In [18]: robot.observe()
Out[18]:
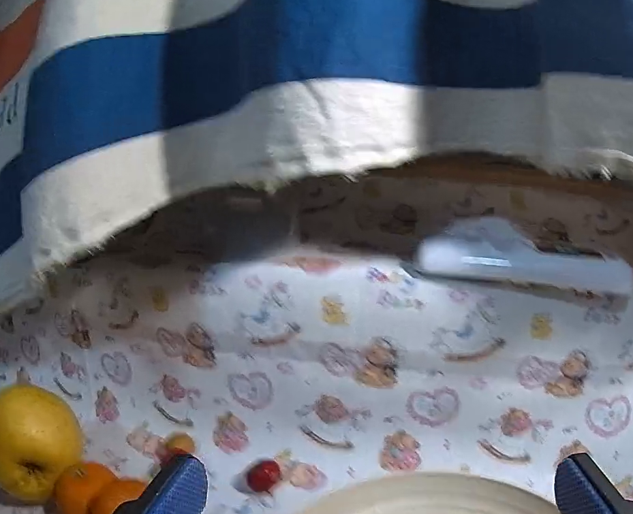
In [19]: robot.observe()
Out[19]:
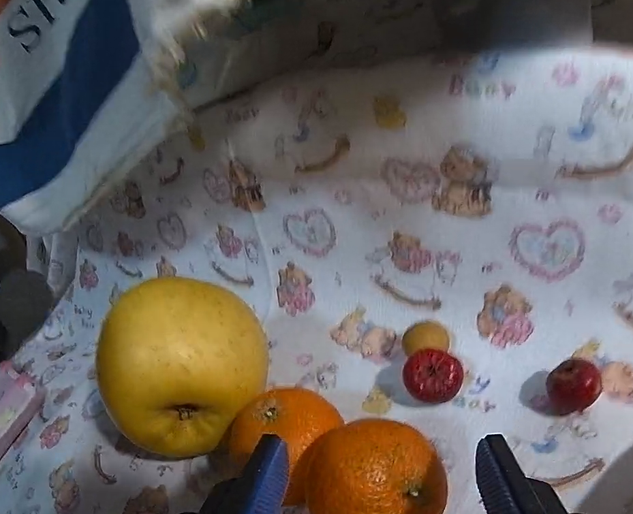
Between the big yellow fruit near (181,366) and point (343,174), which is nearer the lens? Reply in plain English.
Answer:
The big yellow fruit near (181,366), it seems.
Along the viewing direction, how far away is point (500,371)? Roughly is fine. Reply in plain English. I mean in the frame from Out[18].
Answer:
24cm, roughly.
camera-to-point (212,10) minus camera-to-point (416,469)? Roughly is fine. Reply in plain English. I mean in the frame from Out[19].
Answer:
I'd say -3cm.
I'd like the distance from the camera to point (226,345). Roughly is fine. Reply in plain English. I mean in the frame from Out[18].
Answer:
Around 29cm.
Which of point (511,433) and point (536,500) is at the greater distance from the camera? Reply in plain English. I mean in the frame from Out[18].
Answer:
I think point (511,433).
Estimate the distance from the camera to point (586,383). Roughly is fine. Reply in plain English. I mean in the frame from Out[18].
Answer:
23cm or so.
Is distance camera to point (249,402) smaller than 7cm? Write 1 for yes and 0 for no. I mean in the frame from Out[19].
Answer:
0
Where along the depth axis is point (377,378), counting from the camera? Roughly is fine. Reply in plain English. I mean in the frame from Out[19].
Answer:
About 21cm from the camera.
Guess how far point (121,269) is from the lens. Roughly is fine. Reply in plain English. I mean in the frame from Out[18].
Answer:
I'd say 31cm.
